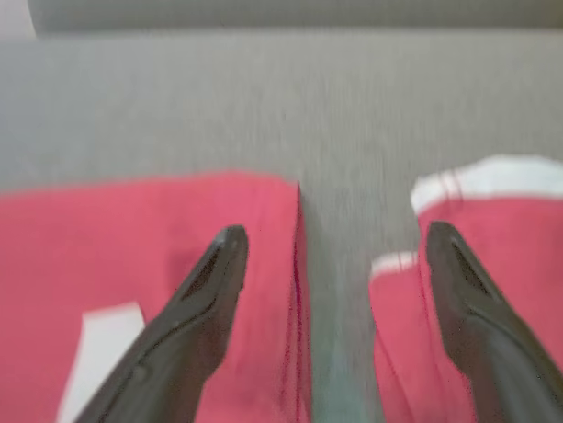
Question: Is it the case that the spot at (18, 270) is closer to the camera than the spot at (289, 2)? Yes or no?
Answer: Yes.

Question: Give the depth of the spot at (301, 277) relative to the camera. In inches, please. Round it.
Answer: 7 inches.

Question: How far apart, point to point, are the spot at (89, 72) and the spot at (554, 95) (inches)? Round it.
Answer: 10 inches.

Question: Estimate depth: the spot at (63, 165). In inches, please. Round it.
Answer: 9 inches.

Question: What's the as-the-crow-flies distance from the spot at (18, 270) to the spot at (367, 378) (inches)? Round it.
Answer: 5 inches.

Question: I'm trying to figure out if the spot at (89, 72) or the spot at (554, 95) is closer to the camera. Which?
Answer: The spot at (554, 95).

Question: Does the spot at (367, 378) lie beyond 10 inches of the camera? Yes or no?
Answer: No.

